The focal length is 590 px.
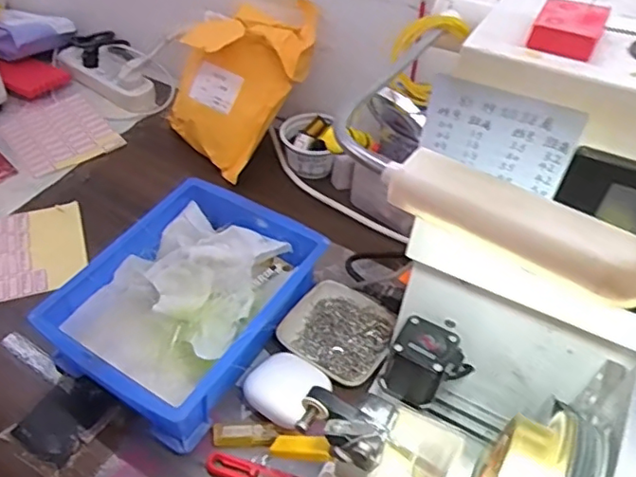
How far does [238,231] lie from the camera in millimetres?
632

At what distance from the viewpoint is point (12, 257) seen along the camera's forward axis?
0.64 metres

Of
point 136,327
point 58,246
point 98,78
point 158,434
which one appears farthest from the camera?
point 98,78

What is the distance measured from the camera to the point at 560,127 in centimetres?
31.1

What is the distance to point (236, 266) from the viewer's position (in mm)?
581

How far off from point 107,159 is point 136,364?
1.240 feet

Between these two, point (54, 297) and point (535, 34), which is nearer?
point (535, 34)

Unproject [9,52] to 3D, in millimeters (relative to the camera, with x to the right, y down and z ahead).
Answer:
(-561, -340, 1009)

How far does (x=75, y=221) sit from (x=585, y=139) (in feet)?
1.94

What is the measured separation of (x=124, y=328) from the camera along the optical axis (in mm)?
563

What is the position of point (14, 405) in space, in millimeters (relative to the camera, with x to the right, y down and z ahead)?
(-287, 158, 520)

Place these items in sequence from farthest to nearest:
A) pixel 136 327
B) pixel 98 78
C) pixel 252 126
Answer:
pixel 98 78 > pixel 252 126 > pixel 136 327

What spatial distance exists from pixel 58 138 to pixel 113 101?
106 millimetres

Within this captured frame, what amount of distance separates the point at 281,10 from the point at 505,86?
0.66 meters

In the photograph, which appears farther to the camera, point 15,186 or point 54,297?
point 15,186

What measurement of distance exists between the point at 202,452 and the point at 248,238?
22.7cm

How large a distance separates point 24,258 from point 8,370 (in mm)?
150

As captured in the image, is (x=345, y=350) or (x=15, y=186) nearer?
(x=345, y=350)

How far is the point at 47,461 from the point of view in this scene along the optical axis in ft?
1.59

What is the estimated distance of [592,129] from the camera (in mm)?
304

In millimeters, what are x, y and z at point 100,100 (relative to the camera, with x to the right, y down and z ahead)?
(-345, -219, 899)

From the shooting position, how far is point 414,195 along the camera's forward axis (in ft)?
0.72

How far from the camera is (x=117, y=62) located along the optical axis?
0.94m
